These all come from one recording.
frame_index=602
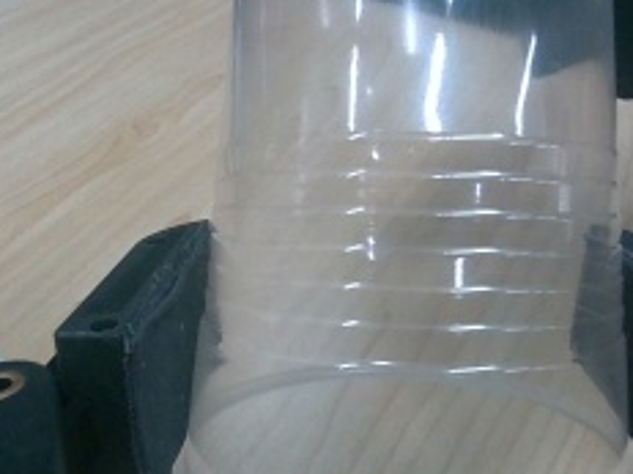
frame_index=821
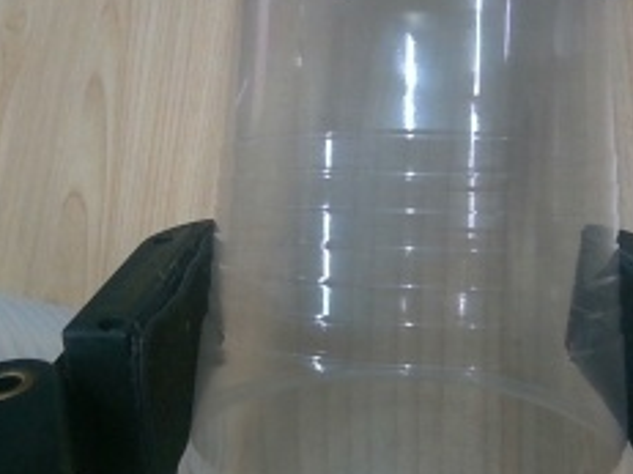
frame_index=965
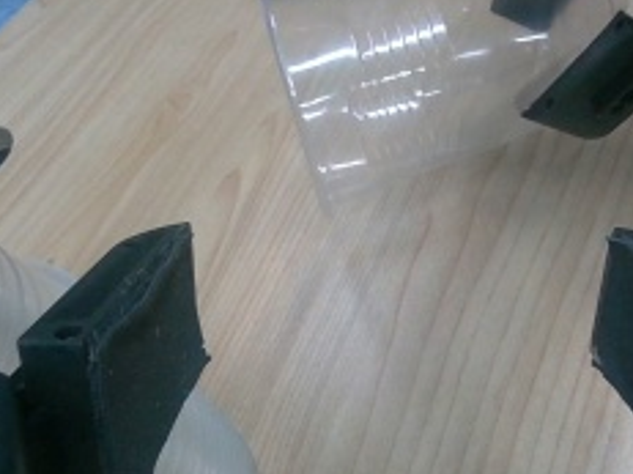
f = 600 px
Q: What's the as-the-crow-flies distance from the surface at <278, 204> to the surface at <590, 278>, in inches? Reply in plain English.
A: Going straight from the surface at <278, 204> to the surface at <590, 278> covers 5.0 inches.
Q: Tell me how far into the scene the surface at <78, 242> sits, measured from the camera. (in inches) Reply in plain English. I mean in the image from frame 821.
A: The range from the camera to the surface at <78, 242> is 8.9 inches.
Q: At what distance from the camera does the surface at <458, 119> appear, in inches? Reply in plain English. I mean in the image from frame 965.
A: The scene depth at the surface at <458, 119> is 6.8 inches.
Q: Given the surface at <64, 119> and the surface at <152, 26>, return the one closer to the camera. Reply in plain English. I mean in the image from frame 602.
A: Between the surface at <64, 119> and the surface at <152, 26>, the one closer to the camera is the surface at <64, 119>.
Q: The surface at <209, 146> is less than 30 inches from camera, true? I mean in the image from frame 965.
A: yes
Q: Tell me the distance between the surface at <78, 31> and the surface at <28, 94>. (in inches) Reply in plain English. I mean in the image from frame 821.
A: The estimated distance from the surface at <28, 94> to the surface at <78, 31> is 1.4 inches.
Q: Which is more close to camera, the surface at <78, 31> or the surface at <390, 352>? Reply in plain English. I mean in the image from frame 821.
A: Between the surface at <78, 31> and the surface at <390, 352>, the one that comes first in depth is the surface at <390, 352>.
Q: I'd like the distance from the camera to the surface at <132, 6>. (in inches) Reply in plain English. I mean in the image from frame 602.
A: The camera sees the surface at <132, 6> at a depth of 15.4 inches.
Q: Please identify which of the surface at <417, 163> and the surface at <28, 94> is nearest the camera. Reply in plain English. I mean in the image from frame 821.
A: From the camera's viewpoint, the closer of the surface at <417, 163> and the surface at <28, 94> is the surface at <417, 163>.
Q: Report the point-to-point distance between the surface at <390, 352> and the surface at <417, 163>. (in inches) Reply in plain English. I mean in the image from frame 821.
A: The distance from the surface at <390, 352> to the surface at <417, 163> is 0.9 inches.
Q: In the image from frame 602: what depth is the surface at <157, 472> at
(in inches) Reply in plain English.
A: The image puts the surface at <157, 472> at a depth of 3.0 inches.
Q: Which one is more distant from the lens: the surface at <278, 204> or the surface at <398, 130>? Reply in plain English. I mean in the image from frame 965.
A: Of the surface at <278, 204> and the surface at <398, 130>, the one farther from the camera is the surface at <278, 204>.
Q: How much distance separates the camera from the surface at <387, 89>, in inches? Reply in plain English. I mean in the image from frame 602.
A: Along the camera's viewing axis, the surface at <387, 89> is 3.1 inches out.
